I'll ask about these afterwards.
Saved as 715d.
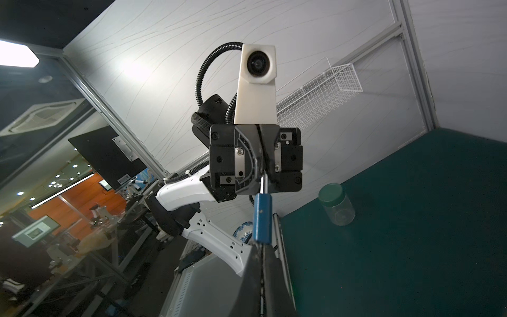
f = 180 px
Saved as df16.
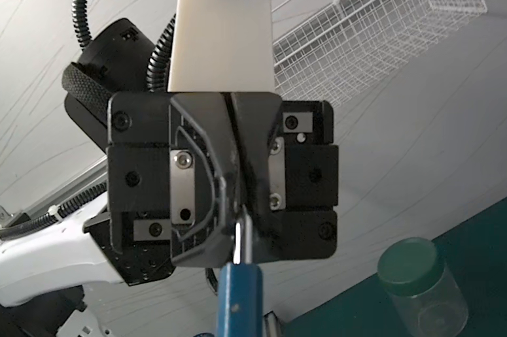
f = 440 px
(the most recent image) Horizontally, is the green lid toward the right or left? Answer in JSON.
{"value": "right"}
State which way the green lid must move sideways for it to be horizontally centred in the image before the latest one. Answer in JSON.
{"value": "left"}
